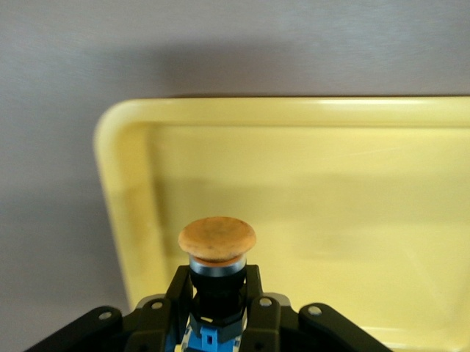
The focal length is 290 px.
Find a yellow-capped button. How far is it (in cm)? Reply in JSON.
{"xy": [217, 253], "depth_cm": 12.6}
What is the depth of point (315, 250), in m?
0.240
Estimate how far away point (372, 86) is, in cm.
18.4
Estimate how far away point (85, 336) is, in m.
0.097
